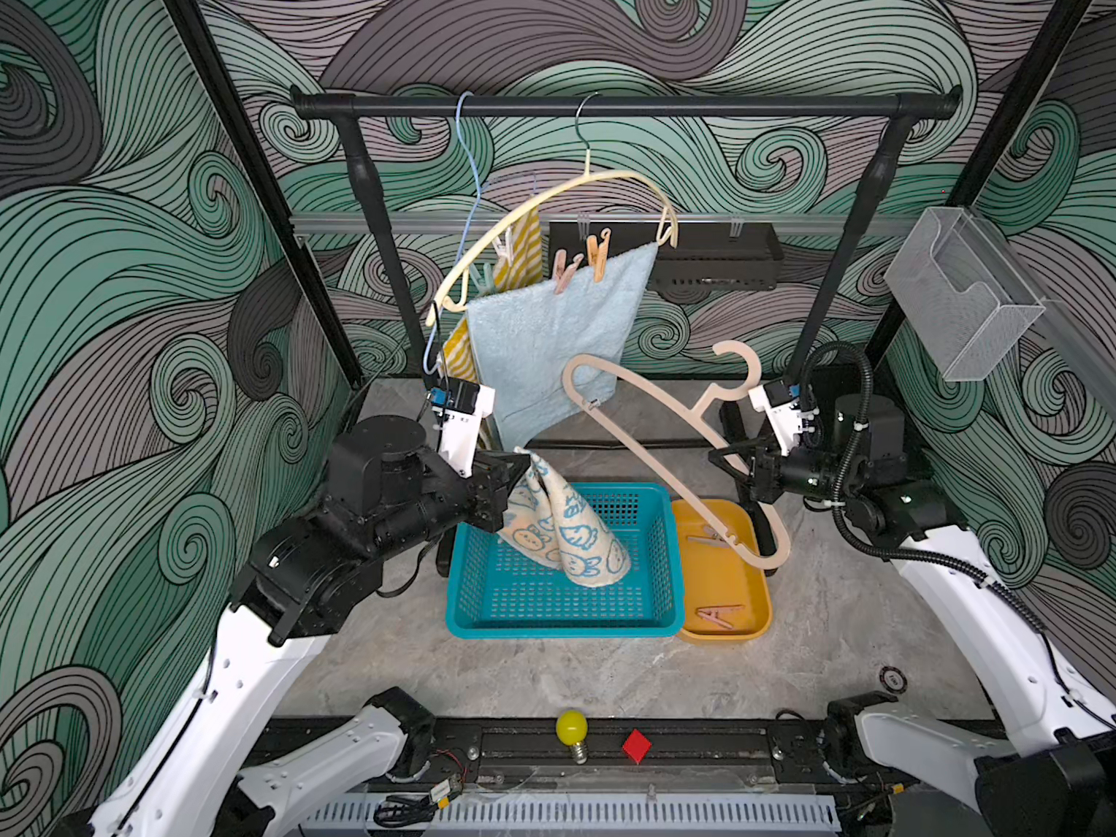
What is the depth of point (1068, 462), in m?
0.75
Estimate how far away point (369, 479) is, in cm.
39.8
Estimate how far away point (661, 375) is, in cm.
128.8
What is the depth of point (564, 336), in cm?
74.8
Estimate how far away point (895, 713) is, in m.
0.62
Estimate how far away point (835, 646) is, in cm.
84.8
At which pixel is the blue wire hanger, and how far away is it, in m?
(428, 348), 0.561 m
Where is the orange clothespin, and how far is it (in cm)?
(597, 254), 67.0 cm
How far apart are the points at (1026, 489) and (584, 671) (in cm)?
73.9
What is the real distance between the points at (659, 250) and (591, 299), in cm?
12.6
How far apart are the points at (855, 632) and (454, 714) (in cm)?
64.8
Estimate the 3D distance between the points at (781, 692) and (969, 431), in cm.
56.6
